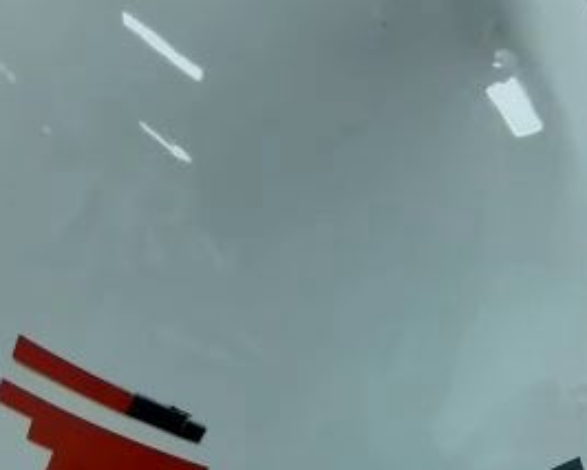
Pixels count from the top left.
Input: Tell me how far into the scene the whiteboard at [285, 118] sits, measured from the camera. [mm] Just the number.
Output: 194
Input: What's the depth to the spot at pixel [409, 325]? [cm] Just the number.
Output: 20.6
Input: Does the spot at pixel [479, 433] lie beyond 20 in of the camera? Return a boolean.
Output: False
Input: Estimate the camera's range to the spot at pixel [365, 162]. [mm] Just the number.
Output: 207
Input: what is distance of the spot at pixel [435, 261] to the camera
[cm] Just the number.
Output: 21.7
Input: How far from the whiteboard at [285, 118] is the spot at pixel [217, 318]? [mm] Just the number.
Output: 109
